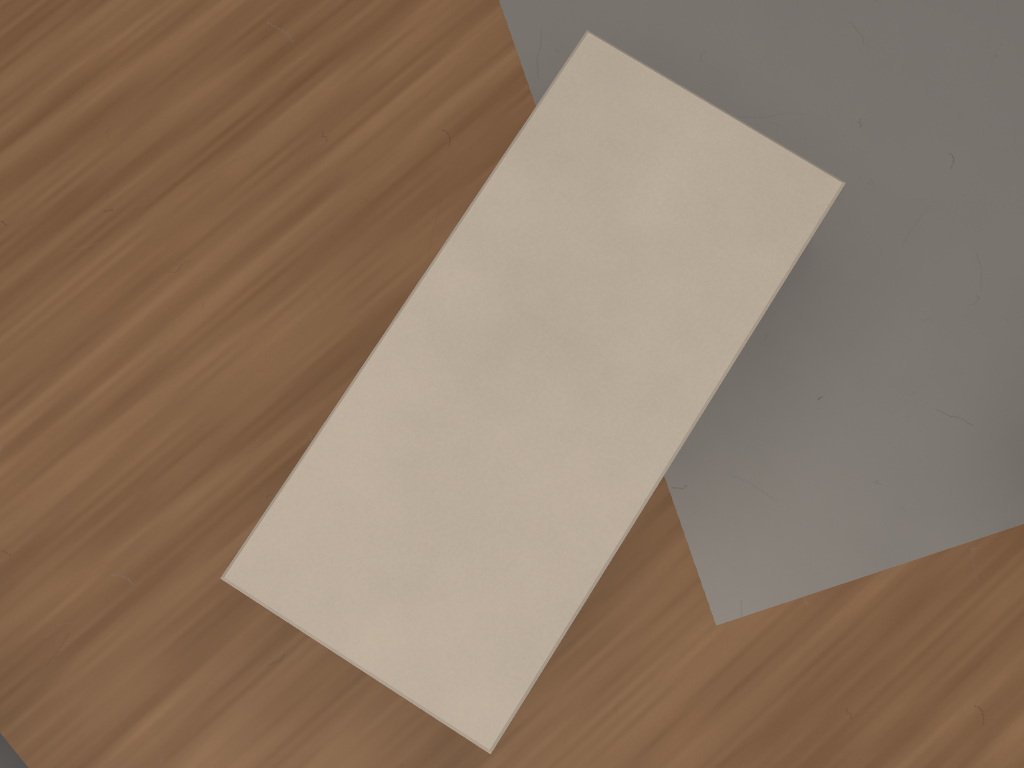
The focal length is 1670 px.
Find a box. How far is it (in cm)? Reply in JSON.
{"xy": [534, 389], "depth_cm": 43.3}
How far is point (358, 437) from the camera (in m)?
0.430
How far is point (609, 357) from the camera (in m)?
0.434
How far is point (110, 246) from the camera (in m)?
0.496
